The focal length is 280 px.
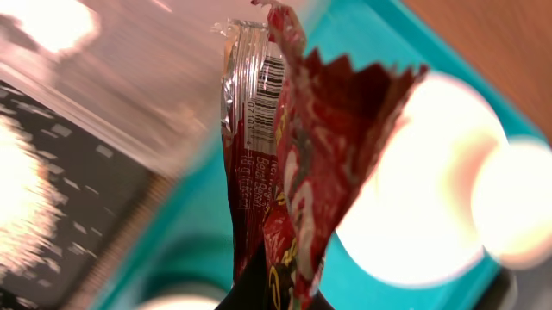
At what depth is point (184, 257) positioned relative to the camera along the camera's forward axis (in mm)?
245

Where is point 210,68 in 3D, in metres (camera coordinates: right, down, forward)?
(-0.056, -0.073, 0.236)

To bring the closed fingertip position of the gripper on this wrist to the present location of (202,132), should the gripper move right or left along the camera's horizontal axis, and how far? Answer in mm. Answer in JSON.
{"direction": "left", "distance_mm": 61}

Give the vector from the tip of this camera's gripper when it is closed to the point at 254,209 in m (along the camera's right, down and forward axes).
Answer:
(-0.006, -0.016, -0.005)

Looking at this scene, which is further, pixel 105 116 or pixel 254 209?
pixel 105 116

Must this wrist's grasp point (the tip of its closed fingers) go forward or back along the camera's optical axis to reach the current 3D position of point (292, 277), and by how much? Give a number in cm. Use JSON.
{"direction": "back", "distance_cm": 2.9}

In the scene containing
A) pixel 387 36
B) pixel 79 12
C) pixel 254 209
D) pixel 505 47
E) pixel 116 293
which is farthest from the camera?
pixel 505 47

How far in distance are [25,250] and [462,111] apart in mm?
402

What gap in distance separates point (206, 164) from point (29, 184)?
0.14 m

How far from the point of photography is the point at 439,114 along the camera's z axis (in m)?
0.27

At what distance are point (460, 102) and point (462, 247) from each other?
0.14 meters

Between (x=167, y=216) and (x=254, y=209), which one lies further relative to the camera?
(x=167, y=216)

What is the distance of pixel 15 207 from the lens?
21.9cm

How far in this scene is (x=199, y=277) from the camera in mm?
248

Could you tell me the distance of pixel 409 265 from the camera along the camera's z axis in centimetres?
27.1

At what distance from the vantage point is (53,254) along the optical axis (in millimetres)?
224

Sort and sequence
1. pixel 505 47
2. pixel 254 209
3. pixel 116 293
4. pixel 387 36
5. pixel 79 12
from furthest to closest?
pixel 505 47 > pixel 387 36 > pixel 116 293 > pixel 79 12 > pixel 254 209

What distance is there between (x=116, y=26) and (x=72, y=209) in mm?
152

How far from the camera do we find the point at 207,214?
246 millimetres

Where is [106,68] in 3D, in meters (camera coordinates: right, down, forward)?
(-0.136, -0.070, 0.222)

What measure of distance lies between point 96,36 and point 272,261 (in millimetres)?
237

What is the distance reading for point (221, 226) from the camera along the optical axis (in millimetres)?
249

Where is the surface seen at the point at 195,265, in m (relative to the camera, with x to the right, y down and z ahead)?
(-0.072, 0.097, 0.247)

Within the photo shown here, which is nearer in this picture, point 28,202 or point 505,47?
point 28,202

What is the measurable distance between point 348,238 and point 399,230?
5.4 cm

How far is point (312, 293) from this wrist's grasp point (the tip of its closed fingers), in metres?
0.04

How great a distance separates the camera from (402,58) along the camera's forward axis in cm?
26.9
